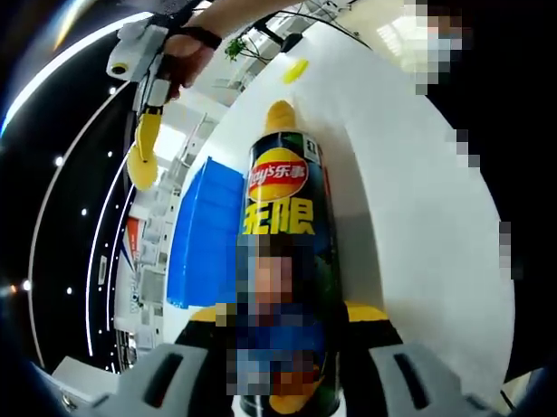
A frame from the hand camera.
[request] how much farther is the spot at (179,187) compared to the spot at (206,169)
[reply] around 218.0 cm
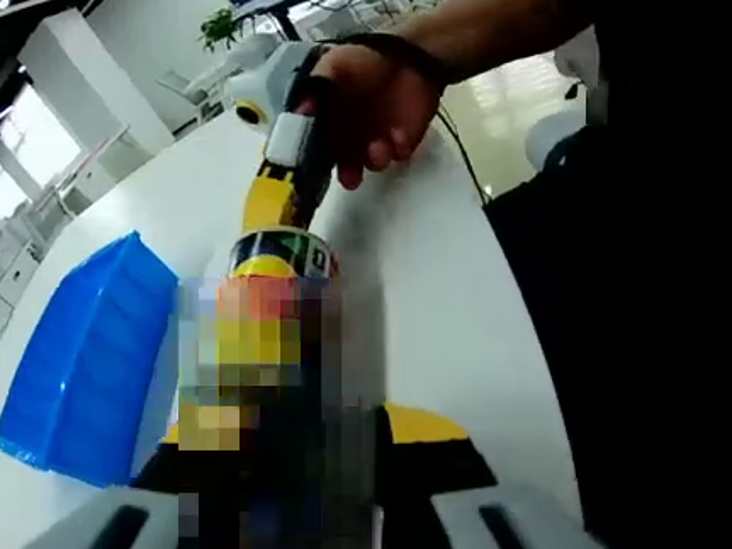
[request] how much farther is the spot at (199,97) compared to the spot at (143,388)
[reply] around 182.0 cm
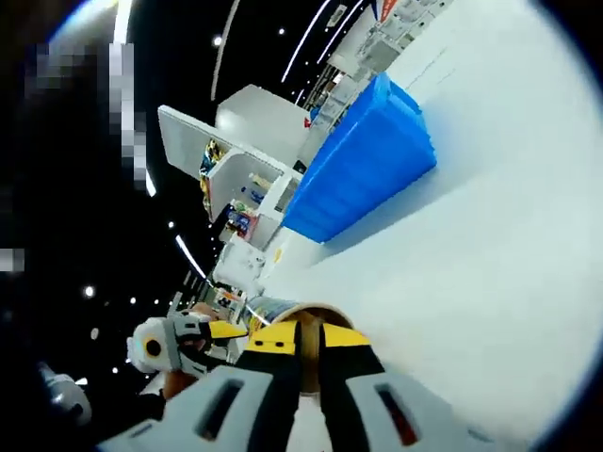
[request] how much farther is the spot at (212,330) compared to the spot at (327,336)
[reply] around 10.4 cm
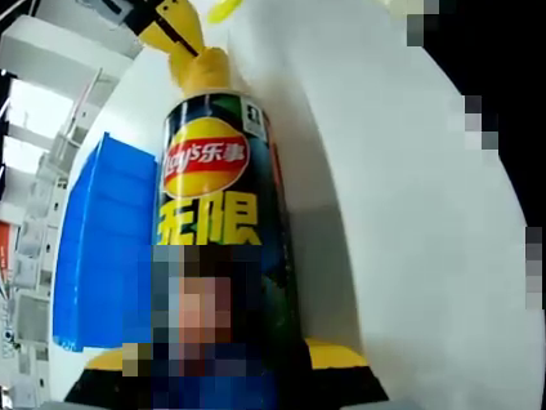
[request] how much farther is the spot at (379,126) compared to the spot at (416,267)
[reply] around 3.0 cm
